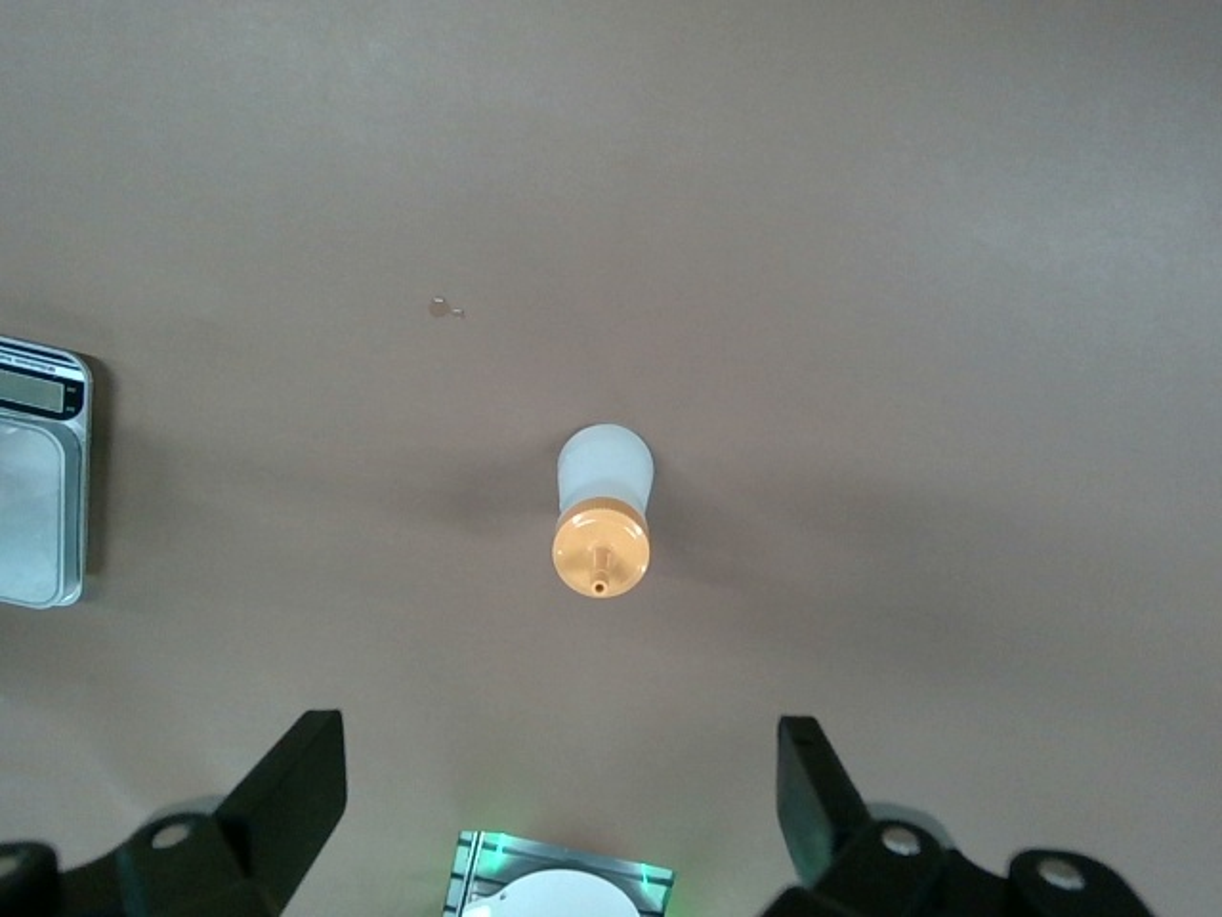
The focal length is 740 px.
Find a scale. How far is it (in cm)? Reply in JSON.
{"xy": [44, 381], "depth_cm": 52.4}
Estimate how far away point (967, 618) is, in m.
0.58
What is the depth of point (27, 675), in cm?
61.6
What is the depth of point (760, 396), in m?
0.54
